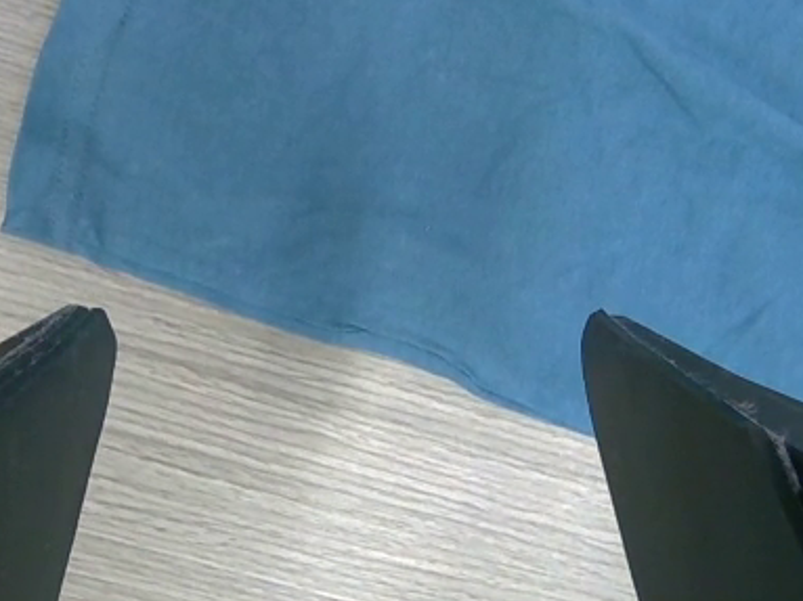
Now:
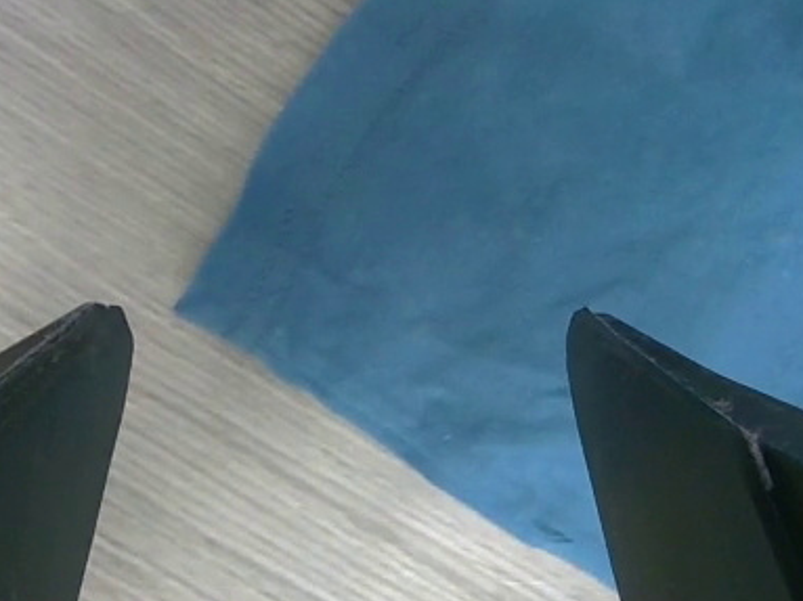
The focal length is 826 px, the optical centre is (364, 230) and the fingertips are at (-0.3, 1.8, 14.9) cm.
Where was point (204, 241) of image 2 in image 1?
[9, 174]
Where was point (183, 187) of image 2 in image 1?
out of view
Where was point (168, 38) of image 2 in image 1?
out of view
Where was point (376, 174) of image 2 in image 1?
[122, 88]
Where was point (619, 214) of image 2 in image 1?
[308, 66]
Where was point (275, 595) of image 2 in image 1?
[154, 457]
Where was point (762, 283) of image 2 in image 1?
[428, 88]
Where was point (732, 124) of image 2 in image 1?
out of view
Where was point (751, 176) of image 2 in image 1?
[388, 13]
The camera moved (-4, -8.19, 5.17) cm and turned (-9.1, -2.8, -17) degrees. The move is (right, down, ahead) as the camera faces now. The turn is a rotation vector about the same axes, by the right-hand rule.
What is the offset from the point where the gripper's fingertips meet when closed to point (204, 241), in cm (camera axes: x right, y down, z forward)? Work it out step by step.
Same point in image 1: (9, 174)
Lens distortion: small
Without the rotation = (9, 174) rotated by (9.1, 2.8, 17) degrees = (96, -54)
Shift in y = -54 - 241 = -295 px
Pixels from centre = -54 - 230 = -284 px
Depth = (focal length * move down - pixels from centre * move ahead) / shift = (826 * (-8.19) - (-284) * 5.17) / (-295) = (-6764.94 - (-1468.28)) / (-295) = -5296.66 / (-295) = 18.0 cm
Right of the camera = (x - centre x) * depth / focal length = (204 - 364) * 18.0 / 826 = -3.5 cm
Down from the camera = (y - centre y) * depth / focal length = (241 - 230) * 18.0 / 826 = 0.2 cm
From the fingertips = (right, down, depth) - fingertips = (-3.5, 0.2, 18.0) - (-0.3, 1.8, 14.9) = (-3.2, -1.6, 3.1) cm
Would the fingertips close on that exact spot? no
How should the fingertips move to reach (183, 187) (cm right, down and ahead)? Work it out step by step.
Same point in image 1: out of view, so can't triangulate
Estimated depth ≈ 17.8 cm
Right of the camera = (x - centre x) * depth / focal length = (183 - 364) * 17.8 / 826 = -3.9 cm
Down from the camera = (y - centre y) * depth / focal length = (187 - 230) * 17.8 / 826 = -0.9 cm
From the fingertips = (right, down, depth) - fingertips = (-3.9, -0.9, 17.8) - (-0.3, 1.8, 14.9) = (-3.6, -2.7, 2.9) cm
Would the fingertips close on that exact spot? no
